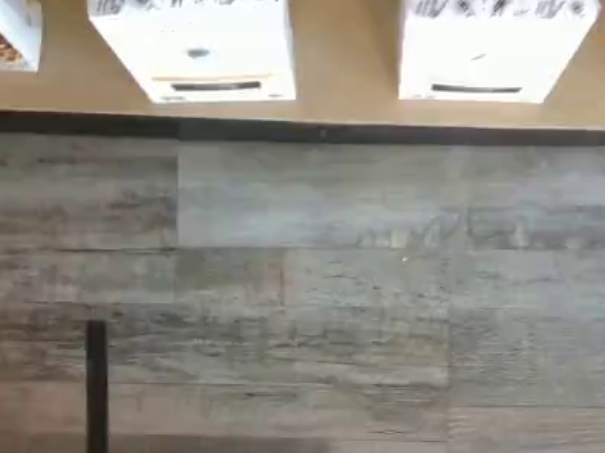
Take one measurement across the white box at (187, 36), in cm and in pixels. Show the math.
Real size ≈ 12.5 cm
Opposite edges: (103, 36), (290, 36)
Apparent size = 290 − 103 = 187 px
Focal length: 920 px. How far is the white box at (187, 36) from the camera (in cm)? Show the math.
Depth = focal length × real size / apparent size = 920 × 12.5 / 187 = 61.5 cm
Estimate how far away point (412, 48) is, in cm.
64.8
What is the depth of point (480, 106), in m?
0.768
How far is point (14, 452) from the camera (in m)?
0.837
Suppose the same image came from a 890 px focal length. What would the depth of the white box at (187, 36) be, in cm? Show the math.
Depth = focal length × real size / apparent size = 890 × 12.5 / 187 = 59.5 cm
